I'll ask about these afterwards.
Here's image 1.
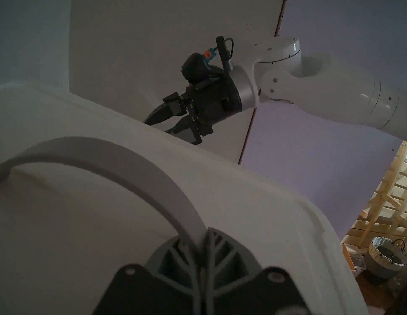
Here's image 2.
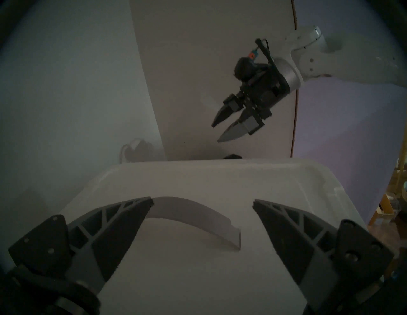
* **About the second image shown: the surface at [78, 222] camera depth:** 0.064 m
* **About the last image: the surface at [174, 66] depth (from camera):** 0.513 m
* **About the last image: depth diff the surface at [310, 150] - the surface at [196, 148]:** -0.151 m
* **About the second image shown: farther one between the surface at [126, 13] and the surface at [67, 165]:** The surface at [126, 13]
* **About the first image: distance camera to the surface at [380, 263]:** 1.283 m
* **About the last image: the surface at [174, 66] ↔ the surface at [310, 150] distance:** 0.553 m
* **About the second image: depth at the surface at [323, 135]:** 0.465 m
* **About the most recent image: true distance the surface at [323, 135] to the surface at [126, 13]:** 0.791 m
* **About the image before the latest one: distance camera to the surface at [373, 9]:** 0.386 m
